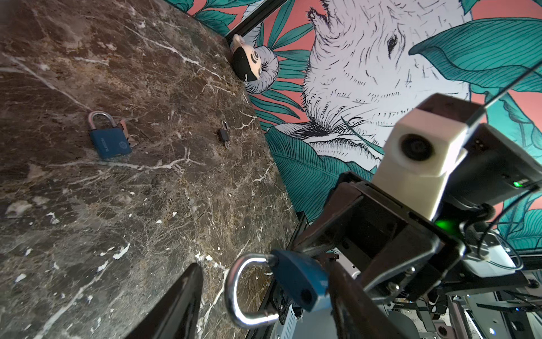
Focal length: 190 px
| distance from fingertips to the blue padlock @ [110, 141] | 274 mm |
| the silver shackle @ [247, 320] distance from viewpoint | 89 mm |
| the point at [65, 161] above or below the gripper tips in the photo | Above |
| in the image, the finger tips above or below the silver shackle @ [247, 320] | Above |
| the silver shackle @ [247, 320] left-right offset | Left by 8 mm |
